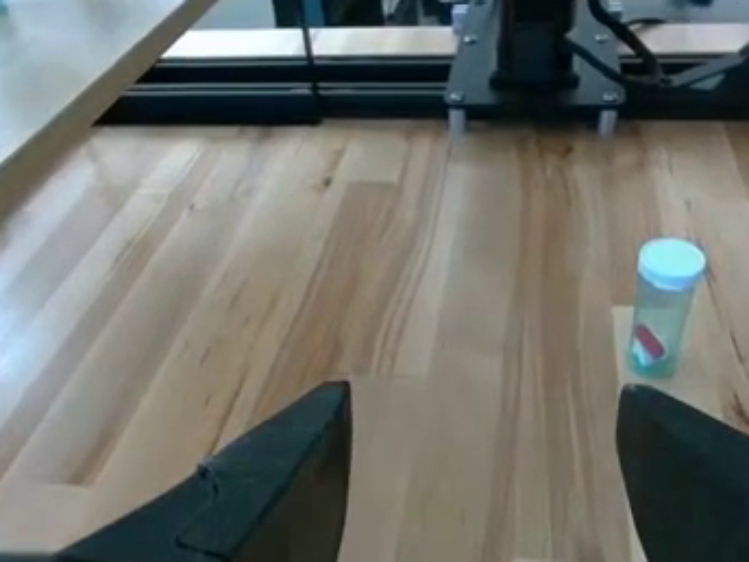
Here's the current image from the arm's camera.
**Question:** Measure the gap from the fingertips to the small medicine bottle near (669, 258).
**Answer:** 20.5 centimeters.

